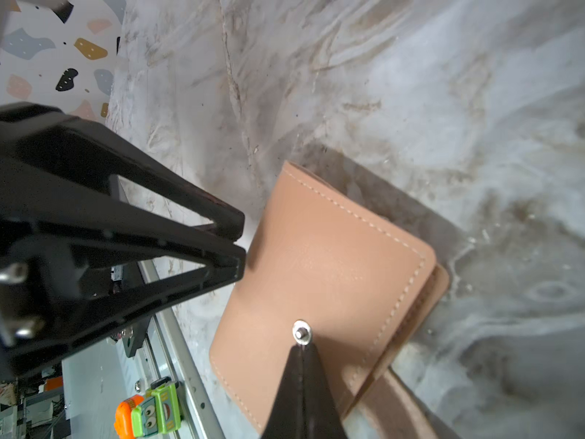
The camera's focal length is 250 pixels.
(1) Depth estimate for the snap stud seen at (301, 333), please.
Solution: Around 9.7 cm
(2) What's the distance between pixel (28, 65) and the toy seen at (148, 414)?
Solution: Around 51.6 cm
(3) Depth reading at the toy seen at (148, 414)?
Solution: Around 18.6 cm
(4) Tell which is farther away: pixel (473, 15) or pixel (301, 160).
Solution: Pixel (301, 160)
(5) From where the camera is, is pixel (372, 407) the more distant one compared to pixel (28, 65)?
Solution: No
